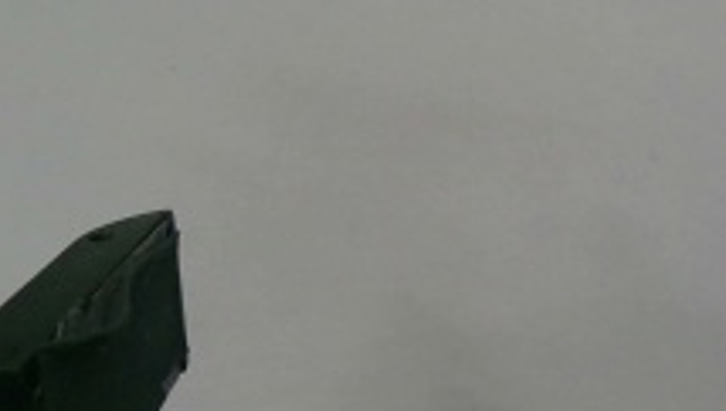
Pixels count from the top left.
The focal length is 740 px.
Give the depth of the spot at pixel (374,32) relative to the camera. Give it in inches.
7
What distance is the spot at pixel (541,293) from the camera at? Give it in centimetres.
15
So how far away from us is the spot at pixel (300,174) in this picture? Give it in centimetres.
16
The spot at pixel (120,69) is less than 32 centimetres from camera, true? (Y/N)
Y
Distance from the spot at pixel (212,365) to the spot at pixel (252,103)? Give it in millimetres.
63
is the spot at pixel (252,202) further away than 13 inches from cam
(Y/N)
N
